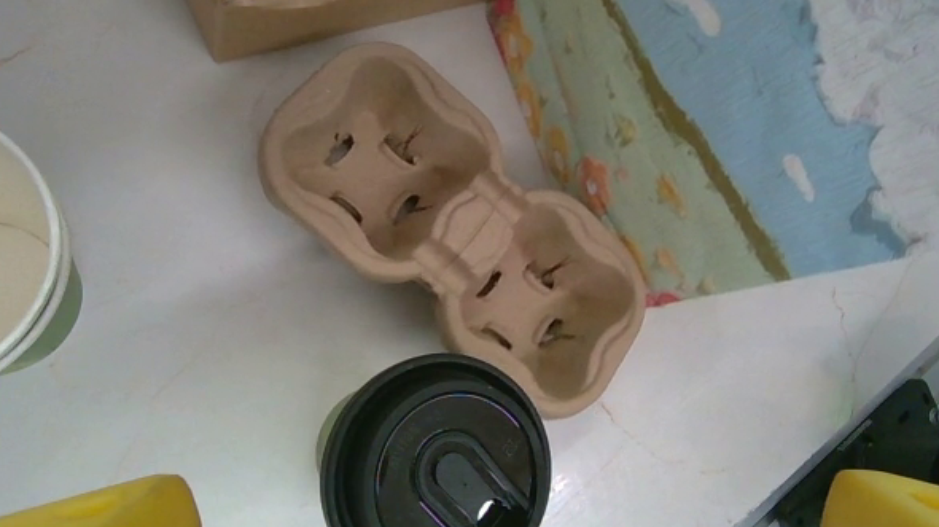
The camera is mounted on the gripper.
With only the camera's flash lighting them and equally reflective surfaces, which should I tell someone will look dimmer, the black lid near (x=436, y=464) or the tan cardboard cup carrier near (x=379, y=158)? the tan cardboard cup carrier
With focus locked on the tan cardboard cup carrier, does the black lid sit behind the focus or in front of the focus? in front of the focus
